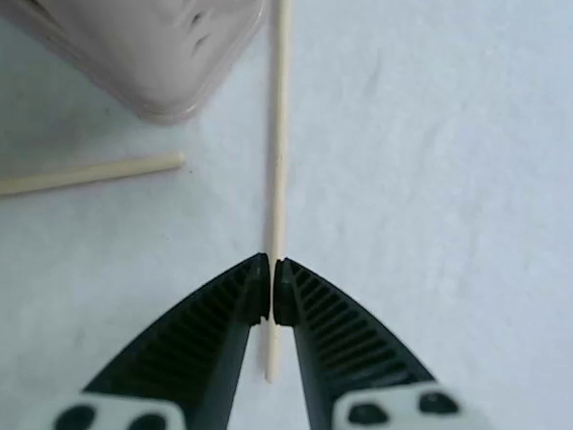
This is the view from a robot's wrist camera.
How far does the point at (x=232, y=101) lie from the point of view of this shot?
7.1 inches

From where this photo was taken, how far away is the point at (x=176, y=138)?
7.0 inches

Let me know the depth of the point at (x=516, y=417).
7.7 inches

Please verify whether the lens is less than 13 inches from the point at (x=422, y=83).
yes

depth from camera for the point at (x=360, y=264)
7.3 inches

